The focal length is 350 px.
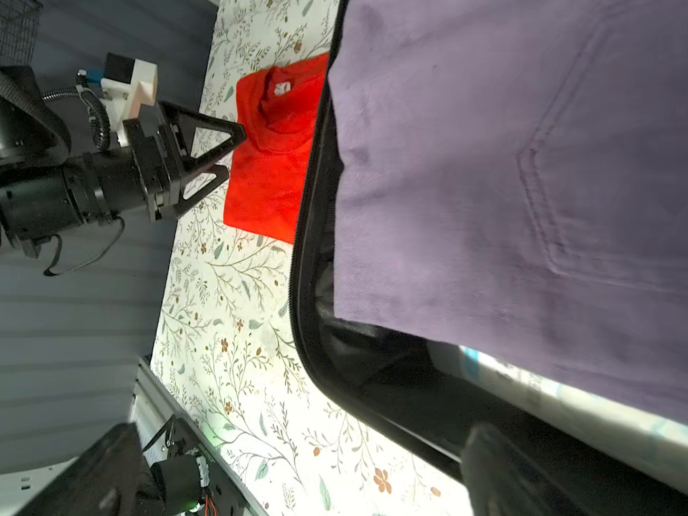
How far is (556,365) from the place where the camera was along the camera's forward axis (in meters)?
0.162

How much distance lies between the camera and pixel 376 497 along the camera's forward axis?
1.038ft

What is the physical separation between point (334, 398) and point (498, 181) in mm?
148

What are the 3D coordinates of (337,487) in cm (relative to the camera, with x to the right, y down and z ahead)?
(-0.9, 20.1, 34.4)

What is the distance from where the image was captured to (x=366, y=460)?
0.327 meters

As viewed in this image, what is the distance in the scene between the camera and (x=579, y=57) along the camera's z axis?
184mm

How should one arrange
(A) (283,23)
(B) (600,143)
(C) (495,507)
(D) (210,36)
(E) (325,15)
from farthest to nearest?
1. (D) (210,36)
2. (A) (283,23)
3. (E) (325,15)
4. (B) (600,143)
5. (C) (495,507)

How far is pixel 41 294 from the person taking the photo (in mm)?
552

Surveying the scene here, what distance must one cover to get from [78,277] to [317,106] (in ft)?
1.714

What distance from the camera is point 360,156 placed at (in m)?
0.252

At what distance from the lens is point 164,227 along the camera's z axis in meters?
0.687

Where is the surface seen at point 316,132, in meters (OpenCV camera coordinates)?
(-0.022, -0.087, 0.256)

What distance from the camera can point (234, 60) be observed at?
57.5cm

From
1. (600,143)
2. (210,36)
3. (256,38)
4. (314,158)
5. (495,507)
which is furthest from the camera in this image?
(210,36)

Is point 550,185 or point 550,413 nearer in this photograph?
point 550,185

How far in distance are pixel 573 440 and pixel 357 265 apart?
0.141 m

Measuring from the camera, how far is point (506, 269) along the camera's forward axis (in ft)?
0.586

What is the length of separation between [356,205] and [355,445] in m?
0.214

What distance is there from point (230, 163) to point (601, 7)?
462 mm

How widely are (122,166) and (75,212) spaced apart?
0.054 metres

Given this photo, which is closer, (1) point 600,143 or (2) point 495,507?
(2) point 495,507

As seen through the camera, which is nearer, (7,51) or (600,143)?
(600,143)

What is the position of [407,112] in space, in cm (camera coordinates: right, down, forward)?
(3.9, -8.8, 23.0)
